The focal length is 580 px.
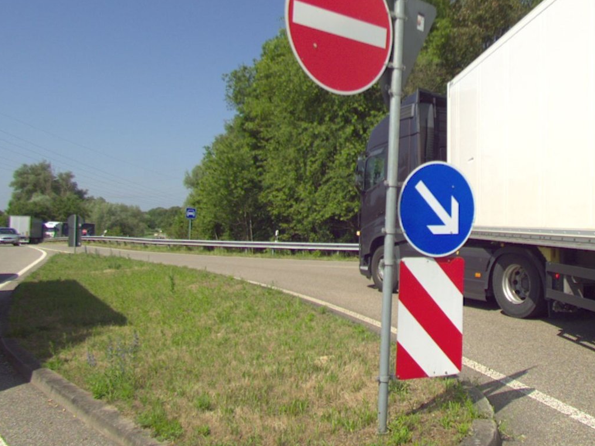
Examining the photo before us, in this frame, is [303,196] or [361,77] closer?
[361,77]

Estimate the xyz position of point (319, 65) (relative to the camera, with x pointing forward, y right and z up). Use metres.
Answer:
(3.27, 0.13, 0.86)

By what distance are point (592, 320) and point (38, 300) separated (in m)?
9.35

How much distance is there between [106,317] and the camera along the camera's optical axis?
878 cm

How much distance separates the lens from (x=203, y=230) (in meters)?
45.9

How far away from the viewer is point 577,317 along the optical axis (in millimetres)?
7334

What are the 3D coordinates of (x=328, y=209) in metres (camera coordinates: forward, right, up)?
(32.61, 1.79, 0.75)

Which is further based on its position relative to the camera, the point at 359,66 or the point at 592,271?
the point at 592,271

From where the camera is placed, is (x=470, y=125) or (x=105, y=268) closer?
(x=470, y=125)

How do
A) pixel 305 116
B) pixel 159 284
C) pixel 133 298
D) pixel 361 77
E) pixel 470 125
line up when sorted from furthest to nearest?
pixel 305 116 → pixel 159 284 → pixel 133 298 → pixel 470 125 → pixel 361 77

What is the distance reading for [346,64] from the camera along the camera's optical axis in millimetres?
3475

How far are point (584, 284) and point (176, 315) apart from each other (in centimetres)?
580

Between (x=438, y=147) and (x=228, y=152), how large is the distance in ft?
99.9

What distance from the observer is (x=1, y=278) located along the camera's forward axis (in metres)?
18.2

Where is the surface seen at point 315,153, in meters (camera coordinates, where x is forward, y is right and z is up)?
(34.51, 1.08, 4.01)

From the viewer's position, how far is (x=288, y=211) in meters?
40.1

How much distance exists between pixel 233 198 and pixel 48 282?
84.8 feet

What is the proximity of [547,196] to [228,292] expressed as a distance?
6.45 m

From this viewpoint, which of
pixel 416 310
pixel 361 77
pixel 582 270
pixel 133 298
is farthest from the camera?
pixel 133 298

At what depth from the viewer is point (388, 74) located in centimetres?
356

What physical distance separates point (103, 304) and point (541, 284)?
7051 millimetres

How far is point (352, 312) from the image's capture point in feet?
30.1

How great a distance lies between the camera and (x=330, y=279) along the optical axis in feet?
51.0
